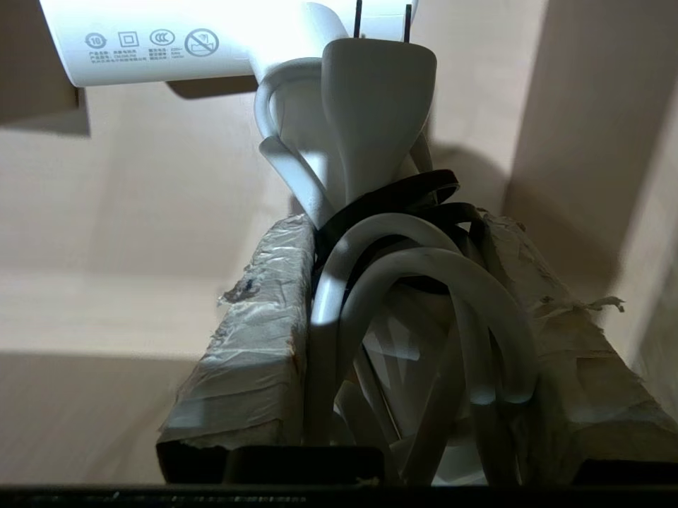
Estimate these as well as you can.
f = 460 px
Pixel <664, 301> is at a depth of 26.4 cm.
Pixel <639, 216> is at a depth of 28.0 cm.
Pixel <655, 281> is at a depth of 26.9 cm.
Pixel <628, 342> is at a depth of 29.5 cm.
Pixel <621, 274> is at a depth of 28.3 cm.
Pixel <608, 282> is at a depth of 29.0 cm.
